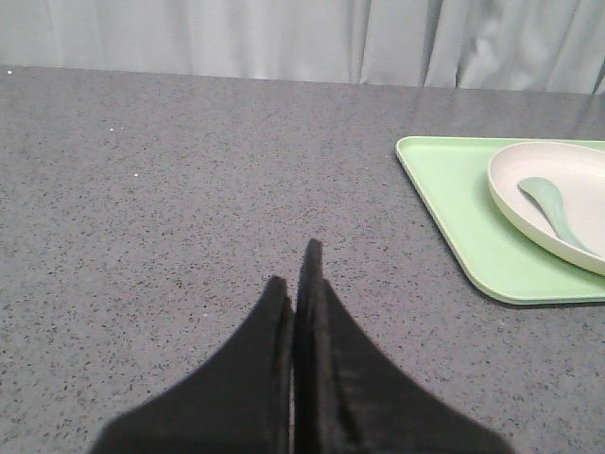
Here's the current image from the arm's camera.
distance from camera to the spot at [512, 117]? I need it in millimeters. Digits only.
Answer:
683
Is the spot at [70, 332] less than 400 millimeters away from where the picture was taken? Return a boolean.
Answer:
true
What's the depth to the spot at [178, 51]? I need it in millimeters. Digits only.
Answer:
676
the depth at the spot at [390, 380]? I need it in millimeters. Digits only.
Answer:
74
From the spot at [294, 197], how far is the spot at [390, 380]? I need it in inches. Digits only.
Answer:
15
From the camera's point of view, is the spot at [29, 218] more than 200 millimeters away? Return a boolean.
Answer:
true
